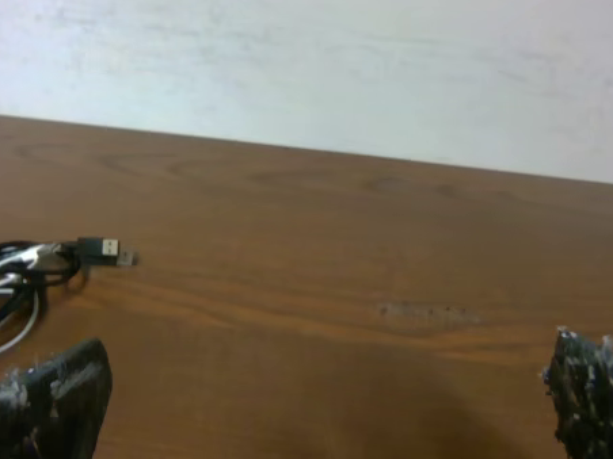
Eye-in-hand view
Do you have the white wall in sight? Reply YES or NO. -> YES.
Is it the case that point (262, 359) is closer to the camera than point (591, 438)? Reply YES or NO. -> NO.
